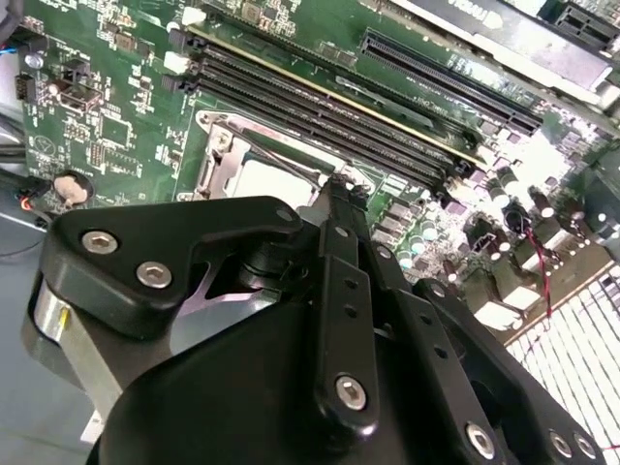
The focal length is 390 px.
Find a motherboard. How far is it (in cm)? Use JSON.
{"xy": [463, 111], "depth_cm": 18.2}
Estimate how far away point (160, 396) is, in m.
0.06
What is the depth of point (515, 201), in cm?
20.9
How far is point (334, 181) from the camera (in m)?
0.16
